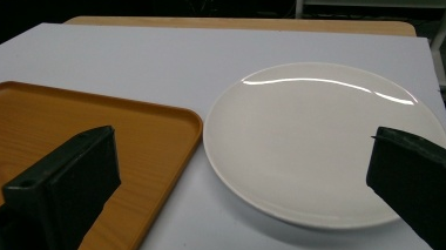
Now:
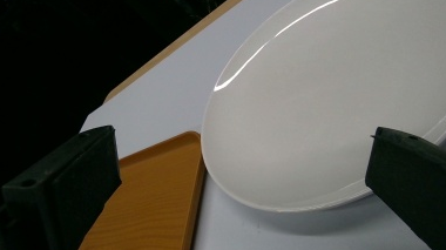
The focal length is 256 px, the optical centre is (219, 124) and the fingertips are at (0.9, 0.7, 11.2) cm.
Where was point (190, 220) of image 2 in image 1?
[170, 186]
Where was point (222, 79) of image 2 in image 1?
[251, 78]
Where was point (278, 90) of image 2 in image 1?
[290, 119]
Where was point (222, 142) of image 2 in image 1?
[224, 134]
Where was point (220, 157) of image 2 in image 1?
[219, 148]
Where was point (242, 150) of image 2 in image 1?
[241, 150]
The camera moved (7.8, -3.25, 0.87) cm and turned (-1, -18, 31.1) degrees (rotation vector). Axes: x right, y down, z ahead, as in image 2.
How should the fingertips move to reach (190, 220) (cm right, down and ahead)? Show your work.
In image 1: (170, 186)
Lens distortion: small
Without the rotation = (170, 186) rotated by (1, 18, -31.1) degrees = (286, 177)
Parallax in x = 286 − 190 = 96 px
Pixels from centre = 286 − 219 = 67 px
Depth = (focal length × move right − pixels from centre × move ahead) / parallax = (256 × 7.8 − 67 × 0.87) / 96 = (1996.8 − 58.29) / 96 = 1938.51 / 96 = 20.2 cm
Right of the camera = (x − centre x) × depth / focal length = (190 − 219) × 20.2 / 256 = -2.3 cm
Down from the camera = (y − centre y) × depth / focal length = (220 − 124) × 20.2 / 256 = 7.6 cm
From the fingertips = (right, down, depth) − fingertips = (-2.3, 7.6, 20.2) − (0.9, 0.7, 11.2) = (-3.2, 6.9, 9.0) cm
Is that point where the fingertips would close? no
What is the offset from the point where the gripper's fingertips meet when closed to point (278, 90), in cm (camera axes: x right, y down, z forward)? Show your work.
In image 1: (290, 119)
Lens distortion: small
Without the rotation = (290, 119) rotated by (1, 18, -31.1) degrees = (367, 49)
Parallax in x = 367 − 278 = 89 px
Pixels from centre = 367 − 219 = 148 px
Depth = (focal length × move right − pixels from centre × move ahead) / parallax = (256 × 7.8 − 148 × 0.87) / 89 = (1996.8 − 128.76) / 89 = 1868.04 / 89 = 21.0 cm
Right of the camera = (x − centre x) × depth / focal length = (278 − 219) × 21.0 / 256 = 4.8 cm
Down from the camera = (y − centre y) × depth / focal length = (90 − 124) × 21.0 / 256 = -2.8 cm
From the fingertips = (right, down, depth) − fingertips = (4.8, -2.8, 21.0) − (0.9, 0.7, 11.2) = (3.9, -3.5, 9.8) cm
Is that point where the fingertips would close? no
